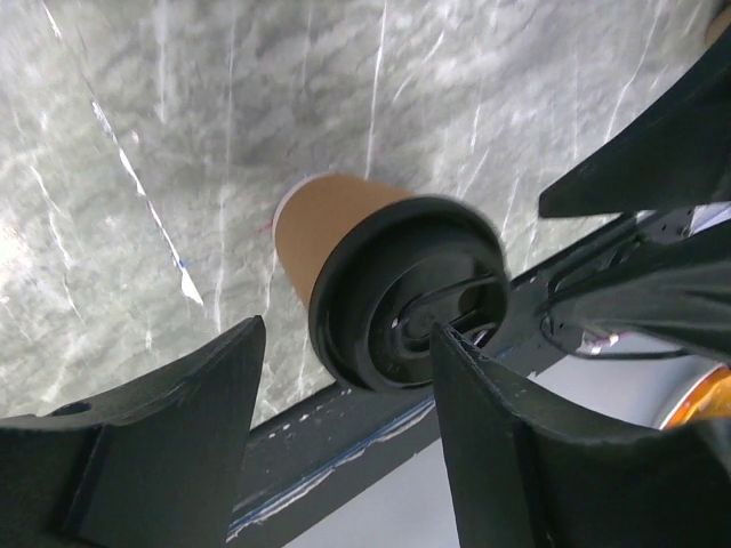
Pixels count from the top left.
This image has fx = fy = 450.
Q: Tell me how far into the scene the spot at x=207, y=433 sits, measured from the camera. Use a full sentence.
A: Along the camera's viewing axis, the spot at x=207, y=433 is 9.6cm out.
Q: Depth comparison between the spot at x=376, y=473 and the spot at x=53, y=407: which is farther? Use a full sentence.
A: Of the spot at x=376, y=473 and the spot at x=53, y=407, the more remote from the camera is the spot at x=376, y=473.
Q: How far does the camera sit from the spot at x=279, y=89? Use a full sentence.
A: In this image, the depth of the spot at x=279, y=89 is roughly 21.4cm.
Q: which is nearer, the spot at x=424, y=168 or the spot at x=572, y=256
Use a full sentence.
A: Between the spot at x=424, y=168 and the spot at x=572, y=256, the one that comes first in depth is the spot at x=424, y=168.
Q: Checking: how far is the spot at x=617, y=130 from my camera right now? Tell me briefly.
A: The spot at x=617, y=130 sits 35.4cm from the camera.
